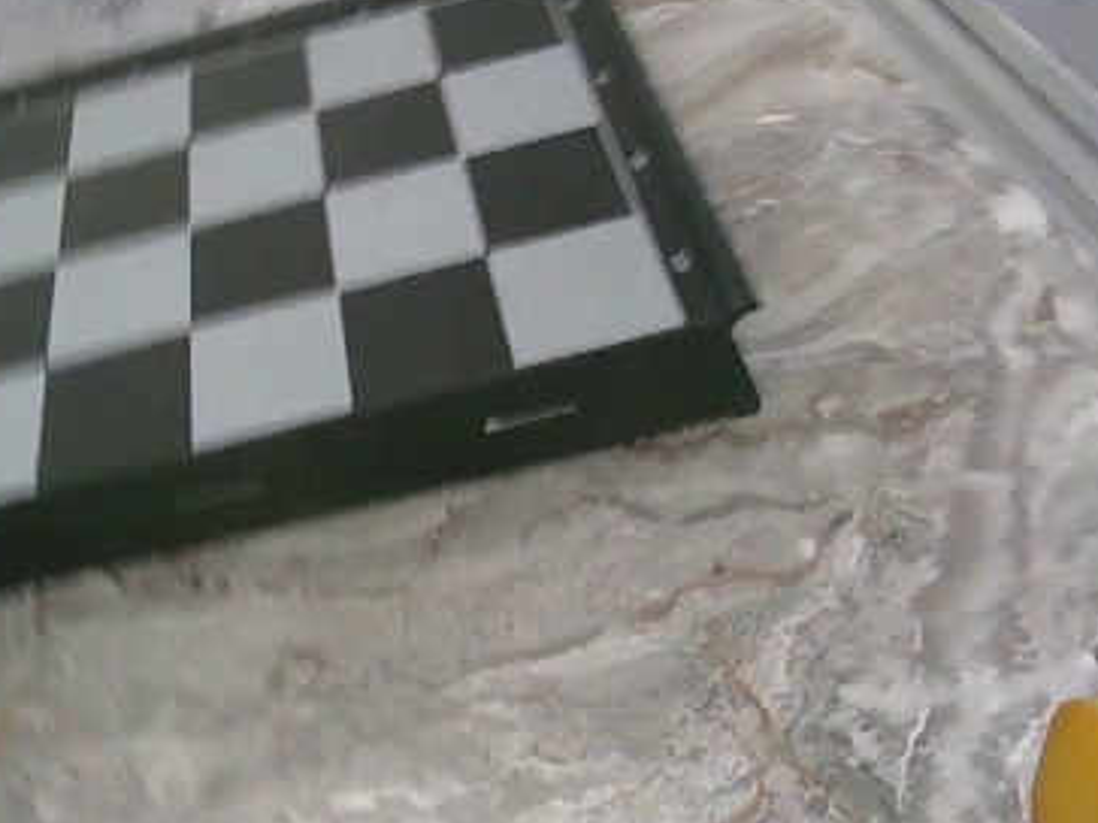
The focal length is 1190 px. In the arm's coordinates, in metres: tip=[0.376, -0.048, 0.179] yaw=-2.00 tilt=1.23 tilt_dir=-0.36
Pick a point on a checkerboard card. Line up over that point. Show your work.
Checkerboard card: pixel (170, 276)
Going straight down, the gripper lands: below the picture
Gap right in the picture ≈ -0.101 m
Gap up in the picture ≈ 0.197 m
Picture right, in the arm's axes = (cos(yaw), sin(yaw)) = (cos(-2.00), sin(-2.00)) = (-0.416, -0.909)
Picture up, in the arm's axes = (-sin(yaw), cos(yaw)) = (0.909, -0.416)
Move = gap right × picture right + gap up × picture up = -0.101 × (-0.416, -0.909) + 0.197 × (0.909, -0.416) = (0.221, 0.010) m
New position = tip + move = (0.376, -0.048) + (0.221, 0.010) = (0.597, -0.038) m
Length of the move = √(0.221² + 0.010²) = 0.221 m
Lined up before moving (within 0.02 m)? 0.221 ≥ 0.02, so no
